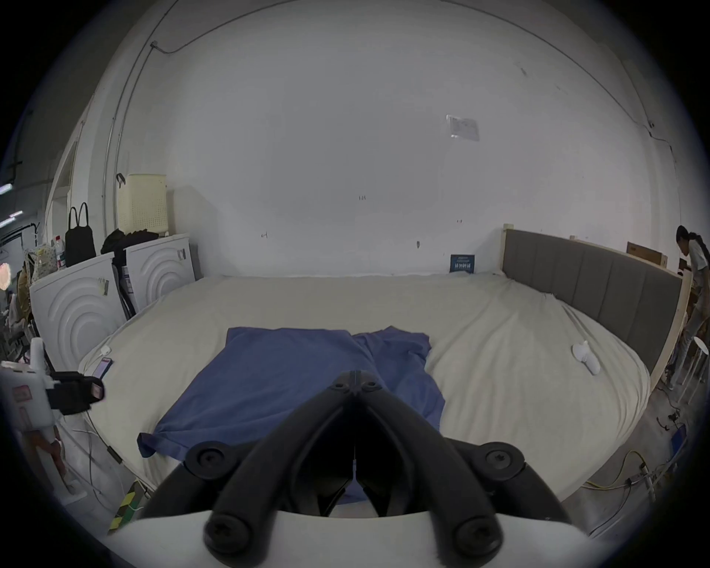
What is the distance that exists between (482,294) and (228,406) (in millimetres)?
1002

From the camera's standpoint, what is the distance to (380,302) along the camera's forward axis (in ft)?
2.716

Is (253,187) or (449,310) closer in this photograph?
(449,310)

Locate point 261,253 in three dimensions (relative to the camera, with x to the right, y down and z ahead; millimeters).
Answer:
(-639, -208, 1327)

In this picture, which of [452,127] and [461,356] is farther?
[452,127]

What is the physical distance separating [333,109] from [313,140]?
256mm

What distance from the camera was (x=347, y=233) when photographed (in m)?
1.259

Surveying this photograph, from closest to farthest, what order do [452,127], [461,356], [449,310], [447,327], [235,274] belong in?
[461,356], [447,327], [449,310], [452,127], [235,274]

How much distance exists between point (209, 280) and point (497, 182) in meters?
2.011

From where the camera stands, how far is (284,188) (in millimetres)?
1191

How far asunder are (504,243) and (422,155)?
76.7cm

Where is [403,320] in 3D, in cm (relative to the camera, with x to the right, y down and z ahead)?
(16.0, 11.9, 67.7)

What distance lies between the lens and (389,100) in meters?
0.980

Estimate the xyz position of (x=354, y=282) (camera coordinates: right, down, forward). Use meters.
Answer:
(-0.003, -0.008, 1.080)

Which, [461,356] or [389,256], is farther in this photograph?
[389,256]

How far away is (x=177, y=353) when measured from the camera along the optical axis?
0.461 m

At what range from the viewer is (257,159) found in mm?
1134

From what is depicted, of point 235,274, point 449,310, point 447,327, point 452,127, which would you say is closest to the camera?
point 447,327

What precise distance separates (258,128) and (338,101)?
56.0 centimetres

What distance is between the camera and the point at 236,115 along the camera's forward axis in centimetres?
102.5

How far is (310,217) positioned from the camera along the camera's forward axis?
124.0cm

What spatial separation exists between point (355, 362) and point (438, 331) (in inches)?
11.30

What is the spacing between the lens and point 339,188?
3.867ft
